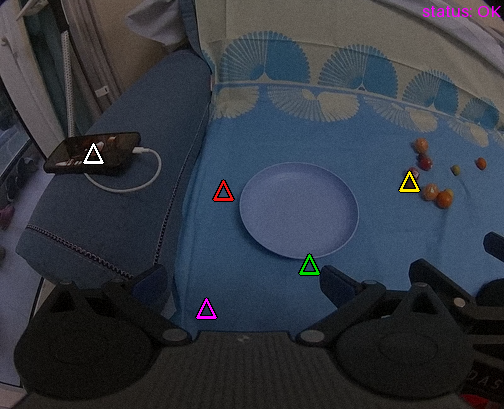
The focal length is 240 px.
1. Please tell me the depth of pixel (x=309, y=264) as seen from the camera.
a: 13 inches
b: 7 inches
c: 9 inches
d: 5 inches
a
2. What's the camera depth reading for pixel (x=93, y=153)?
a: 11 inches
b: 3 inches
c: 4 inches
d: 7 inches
a
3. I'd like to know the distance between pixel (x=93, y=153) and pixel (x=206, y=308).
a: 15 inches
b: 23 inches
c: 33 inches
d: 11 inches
d
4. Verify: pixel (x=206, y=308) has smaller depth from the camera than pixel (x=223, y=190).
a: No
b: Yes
b
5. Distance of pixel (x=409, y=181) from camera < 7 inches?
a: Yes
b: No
b
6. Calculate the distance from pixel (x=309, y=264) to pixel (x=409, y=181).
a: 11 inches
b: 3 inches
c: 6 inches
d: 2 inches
a
